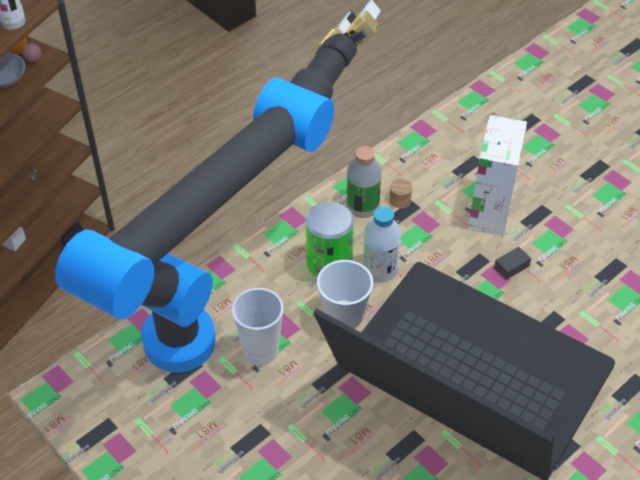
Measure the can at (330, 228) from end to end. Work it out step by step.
Actual span ≈ 9.2 cm
Edges: (330, 202), (330, 262)
Span in the image = 262 − 202 = 60 px
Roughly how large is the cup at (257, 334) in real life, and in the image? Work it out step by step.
Actual span ≈ 11.7 cm
Edges: (257, 288), (257, 364)
Span in the image = 364 − 288 = 76 px
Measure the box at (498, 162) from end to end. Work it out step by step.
Actual span ≈ 19.1 cm
Edges: (484, 232), (507, 118)
Span in the image = √((507 − 484)² + (232 − 118)²) = 116 px
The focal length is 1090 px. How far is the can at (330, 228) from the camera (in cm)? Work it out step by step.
Depth = focal length × actual span / span in the image = 1090 × 9.2 / 60 = 167.1 cm
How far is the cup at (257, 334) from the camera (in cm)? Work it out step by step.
Depth = focal length × actual span / span in the image = 1090 × 11.7 / 76 = 167.8 cm
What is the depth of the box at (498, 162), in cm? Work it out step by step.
Depth = focal length × actual span / span in the image = 1090 × 19.1 / 116 = 179.5 cm
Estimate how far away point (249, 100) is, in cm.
328.0
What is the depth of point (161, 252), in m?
1.387
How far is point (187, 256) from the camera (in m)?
2.898
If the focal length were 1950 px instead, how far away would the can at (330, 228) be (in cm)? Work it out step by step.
Depth = focal length × actual span / span in the image = 1950 × 9.2 / 60 = 299.0 cm
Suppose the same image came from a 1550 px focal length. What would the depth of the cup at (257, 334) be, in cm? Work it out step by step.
Depth = focal length × actual span / span in the image = 1550 × 11.7 / 76 = 238.6 cm
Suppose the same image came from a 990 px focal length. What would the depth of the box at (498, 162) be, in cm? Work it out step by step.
Depth = focal length × actual span / span in the image = 990 × 19.1 / 116 = 163.0 cm
